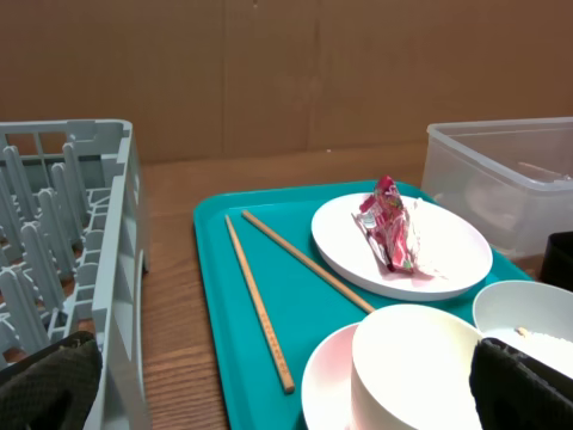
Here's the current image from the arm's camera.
Which of the white bowl @ (516, 303) and the plate @ (466, 257) is closer to the fingertips of the robot arm?
white bowl

Relative to the gripper's current aim, how far over and up or down is the chopstick @ (288, 382) in cm? Number only. Positive means right and down.
(+0.1, +15.0)

Would the gripper still be short of the chopstick @ (288, 382) after advancing 20 centimetres in the direction it points?
Nope

